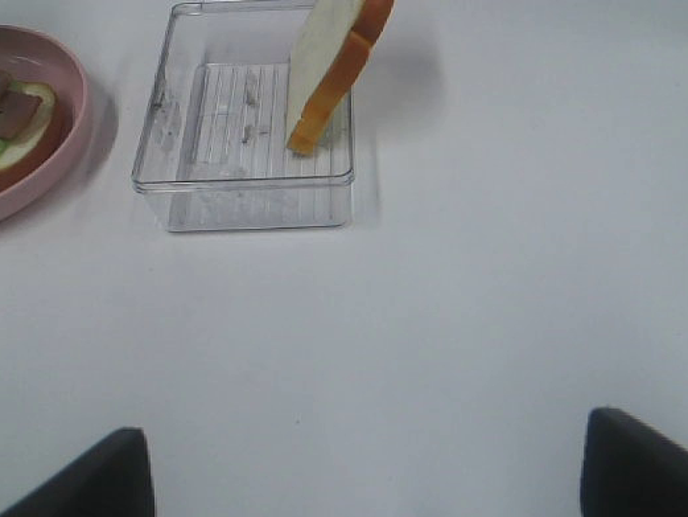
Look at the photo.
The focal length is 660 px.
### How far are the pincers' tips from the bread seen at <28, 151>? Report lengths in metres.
0.409 metres.

